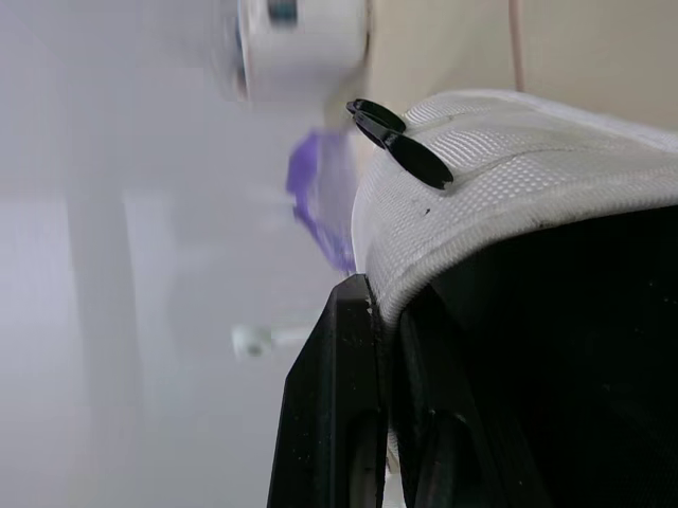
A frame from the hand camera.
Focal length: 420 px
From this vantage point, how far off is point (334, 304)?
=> Roughly 0.074 metres.
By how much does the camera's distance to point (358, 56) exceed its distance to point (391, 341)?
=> That's about 0.288 metres.
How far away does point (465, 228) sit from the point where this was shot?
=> That's 0.067 metres.
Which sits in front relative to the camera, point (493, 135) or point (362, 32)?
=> Point (493, 135) is nearer the lens.
